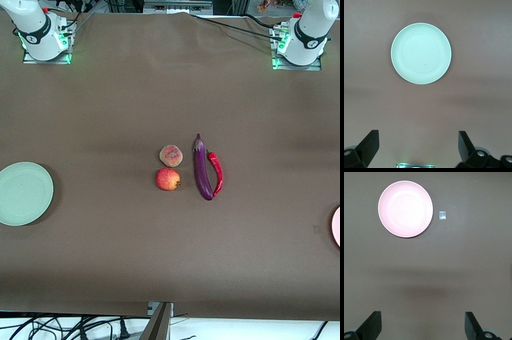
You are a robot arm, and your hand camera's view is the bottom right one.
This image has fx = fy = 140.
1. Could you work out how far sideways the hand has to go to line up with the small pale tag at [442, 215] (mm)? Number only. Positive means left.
-49
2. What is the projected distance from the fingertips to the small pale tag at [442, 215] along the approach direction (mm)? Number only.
394
